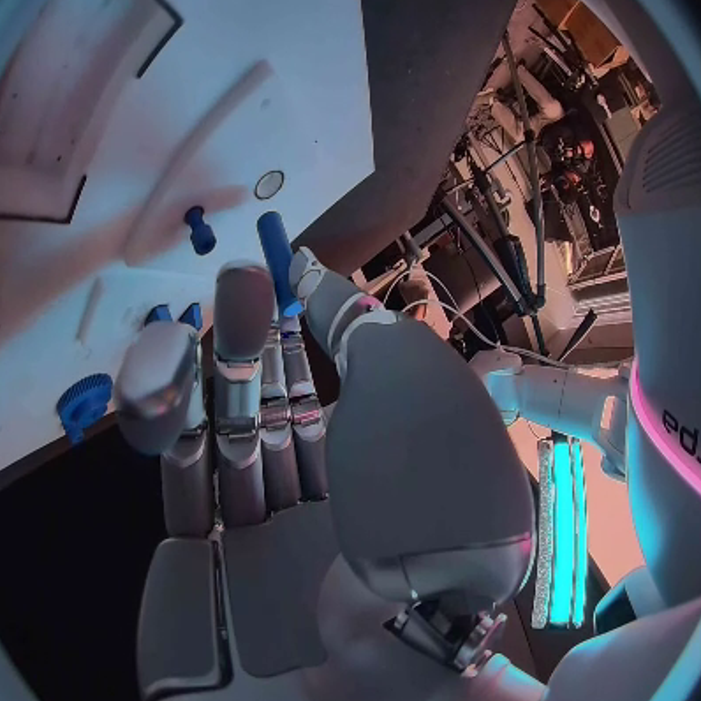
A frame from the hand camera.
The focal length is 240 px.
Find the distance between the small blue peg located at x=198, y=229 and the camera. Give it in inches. 4.1
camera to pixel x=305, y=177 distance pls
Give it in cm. 15.9
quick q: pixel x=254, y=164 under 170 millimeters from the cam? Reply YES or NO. YES
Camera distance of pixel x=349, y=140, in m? 0.155
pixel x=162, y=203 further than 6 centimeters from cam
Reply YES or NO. YES
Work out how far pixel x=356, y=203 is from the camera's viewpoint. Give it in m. 0.275
